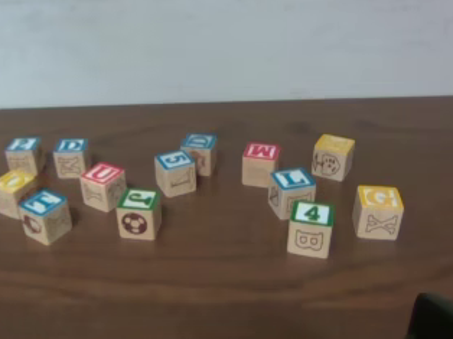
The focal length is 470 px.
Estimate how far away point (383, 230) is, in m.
0.36
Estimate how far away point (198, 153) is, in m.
0.45
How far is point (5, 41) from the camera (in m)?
0.60
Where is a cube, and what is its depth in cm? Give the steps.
Position in the image: (380, 202)
Opposite edges: (378, 186), (378, 238)
Size in the image = 238 - 186 = 52 px
Real size ≈ 4.0 cm
Depth = focal length · real size / size in the image = 470 · 4.0 / 52 = 36.2 cm
